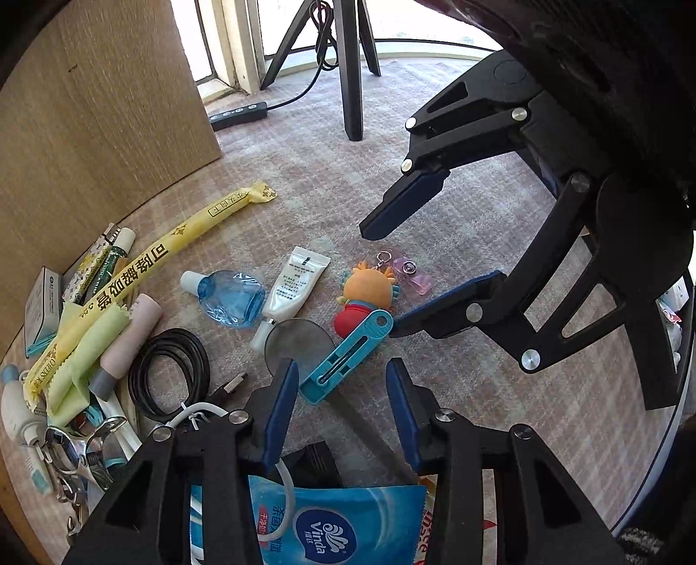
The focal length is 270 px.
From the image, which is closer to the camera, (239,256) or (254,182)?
(239,256)

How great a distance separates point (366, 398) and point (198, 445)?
9.0cm

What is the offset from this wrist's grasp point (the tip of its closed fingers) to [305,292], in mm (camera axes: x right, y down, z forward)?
(-21, -36, 15)

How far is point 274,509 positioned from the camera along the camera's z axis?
0.095 meters

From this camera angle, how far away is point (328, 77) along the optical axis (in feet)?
0.842

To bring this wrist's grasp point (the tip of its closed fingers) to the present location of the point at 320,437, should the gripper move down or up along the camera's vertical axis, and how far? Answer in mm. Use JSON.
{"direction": "down", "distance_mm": 39}

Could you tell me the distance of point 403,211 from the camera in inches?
5.15

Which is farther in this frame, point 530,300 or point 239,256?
point 239,256

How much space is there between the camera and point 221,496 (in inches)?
1.74

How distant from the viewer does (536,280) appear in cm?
6.9

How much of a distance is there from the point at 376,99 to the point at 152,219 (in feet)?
0.842

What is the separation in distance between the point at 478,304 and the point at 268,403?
0.265 feet

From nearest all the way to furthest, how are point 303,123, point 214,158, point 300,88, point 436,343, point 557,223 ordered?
1. point 557,223
2. point 436,343
3. point 214,158
4. point 303,123
5. point 300,88

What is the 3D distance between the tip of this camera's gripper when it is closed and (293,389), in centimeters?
3.5

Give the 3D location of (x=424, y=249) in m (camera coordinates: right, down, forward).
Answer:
(0.052, -0.029, 0.166)

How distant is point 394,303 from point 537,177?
22.5 cm

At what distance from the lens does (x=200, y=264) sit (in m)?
0.158

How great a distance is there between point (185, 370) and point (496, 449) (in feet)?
0.502

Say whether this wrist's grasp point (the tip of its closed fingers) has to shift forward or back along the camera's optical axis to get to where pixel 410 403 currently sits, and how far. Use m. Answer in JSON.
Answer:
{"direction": "back", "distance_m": 0.046}

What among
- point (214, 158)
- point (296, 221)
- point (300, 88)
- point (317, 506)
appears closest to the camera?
point (317, 506)

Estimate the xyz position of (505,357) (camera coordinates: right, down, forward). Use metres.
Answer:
(0.101, 0.039, 0.142)

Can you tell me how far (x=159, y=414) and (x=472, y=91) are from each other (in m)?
0.229

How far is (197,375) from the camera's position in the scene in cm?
12.5

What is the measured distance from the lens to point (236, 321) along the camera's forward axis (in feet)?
0.439

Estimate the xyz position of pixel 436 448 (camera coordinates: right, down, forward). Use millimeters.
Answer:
(27, 45, 66)

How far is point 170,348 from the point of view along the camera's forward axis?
135 mm

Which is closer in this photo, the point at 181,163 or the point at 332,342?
the point at 332,342
